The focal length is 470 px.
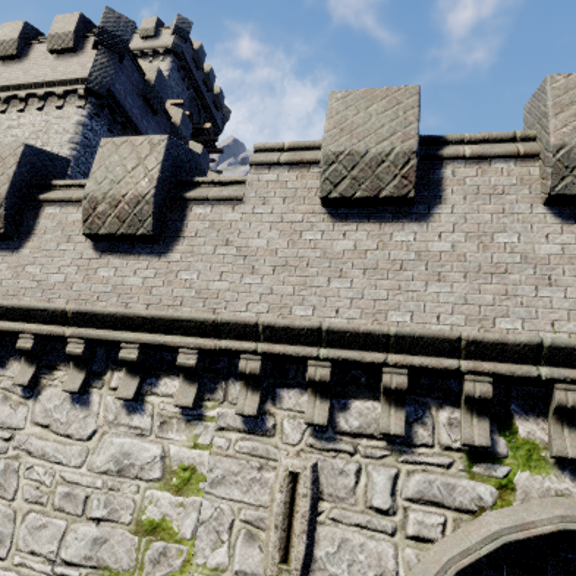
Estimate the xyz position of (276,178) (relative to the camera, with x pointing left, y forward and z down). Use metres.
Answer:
(0.22, 7.65, -1.79)

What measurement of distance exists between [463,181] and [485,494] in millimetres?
4210

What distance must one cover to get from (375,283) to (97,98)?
58.1 ft

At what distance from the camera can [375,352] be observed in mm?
6436

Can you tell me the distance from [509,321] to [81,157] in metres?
17.8

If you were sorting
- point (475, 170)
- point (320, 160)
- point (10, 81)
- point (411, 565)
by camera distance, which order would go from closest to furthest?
point (411, 565) < point (475, 170) < point (320, 160) < point (10, 81)

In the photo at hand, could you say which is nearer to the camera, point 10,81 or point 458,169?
point 458,169

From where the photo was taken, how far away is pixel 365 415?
21.3 ft

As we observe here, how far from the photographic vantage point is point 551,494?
18.9 ft

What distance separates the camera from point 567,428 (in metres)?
5.88

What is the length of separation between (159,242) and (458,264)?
461 cm

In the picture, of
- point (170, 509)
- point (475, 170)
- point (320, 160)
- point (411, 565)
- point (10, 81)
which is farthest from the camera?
point (10, 81)

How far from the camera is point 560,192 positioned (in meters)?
6.33

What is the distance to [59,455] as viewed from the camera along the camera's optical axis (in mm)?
7157

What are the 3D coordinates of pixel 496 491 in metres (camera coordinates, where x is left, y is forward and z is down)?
(-2.50, 5.89, 2.48)

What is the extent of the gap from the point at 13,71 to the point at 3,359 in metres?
18.0

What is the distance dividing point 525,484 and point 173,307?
5.25 metres

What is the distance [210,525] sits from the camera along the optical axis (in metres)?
6.33

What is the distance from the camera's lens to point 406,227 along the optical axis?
687 cm

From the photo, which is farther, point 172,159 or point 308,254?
point 172,159

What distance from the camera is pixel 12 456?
287 inches

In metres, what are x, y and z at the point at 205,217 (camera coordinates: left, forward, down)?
(1.39, 7.68, -1.16)

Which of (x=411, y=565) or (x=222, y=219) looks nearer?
(x=411, y=565)
